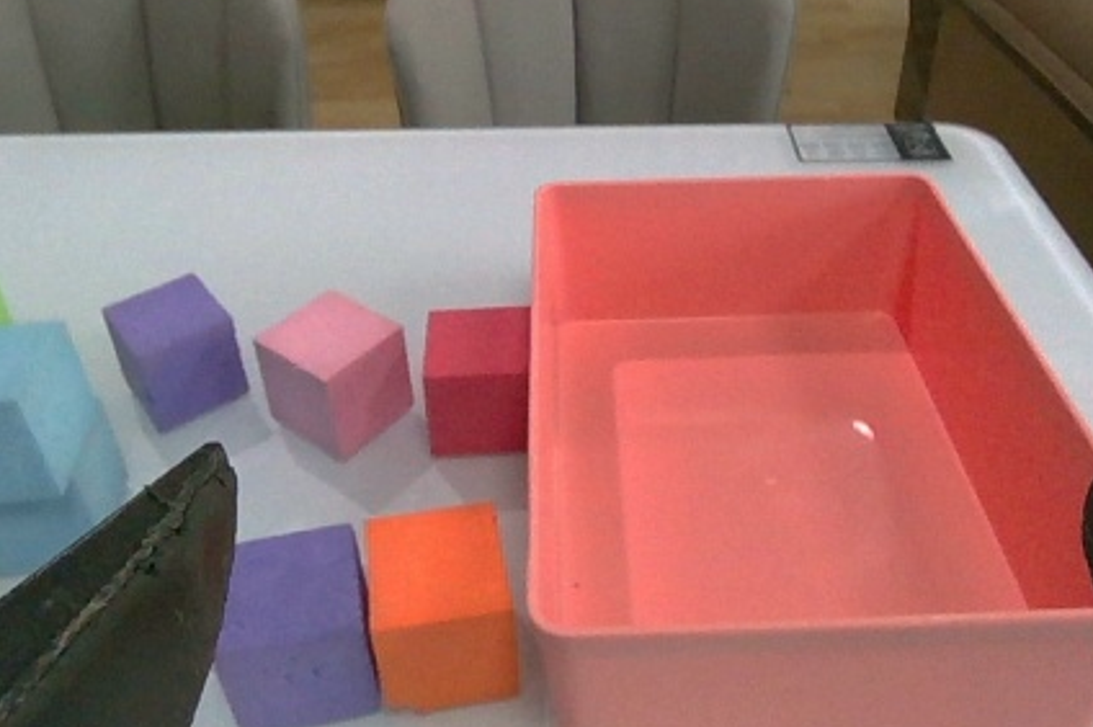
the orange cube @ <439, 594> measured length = 0.083 meters.
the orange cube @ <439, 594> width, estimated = 0.059 meters.
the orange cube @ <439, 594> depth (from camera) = 0.433 meters.
